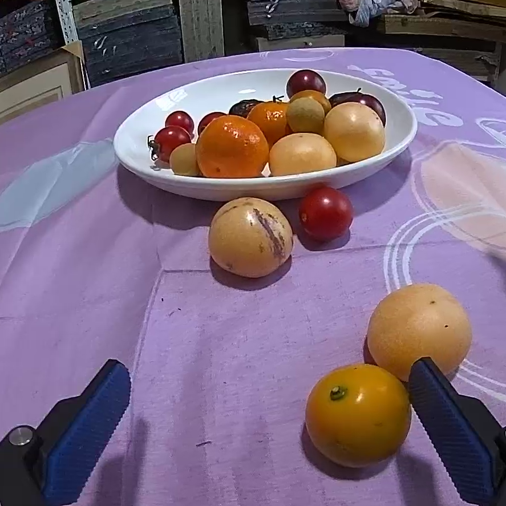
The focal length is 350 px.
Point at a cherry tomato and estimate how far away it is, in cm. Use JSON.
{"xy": [327, 213], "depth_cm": 19.0}
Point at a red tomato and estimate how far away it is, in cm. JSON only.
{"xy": [178, 117], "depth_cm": 28.8}
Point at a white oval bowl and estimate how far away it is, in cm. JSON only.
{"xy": [210, 94], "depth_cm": 35.2}
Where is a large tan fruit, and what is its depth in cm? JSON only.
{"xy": [419, 321], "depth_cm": 12.6}
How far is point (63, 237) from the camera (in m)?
0.233
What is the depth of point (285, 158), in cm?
21.5
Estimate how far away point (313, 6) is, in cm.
108.3
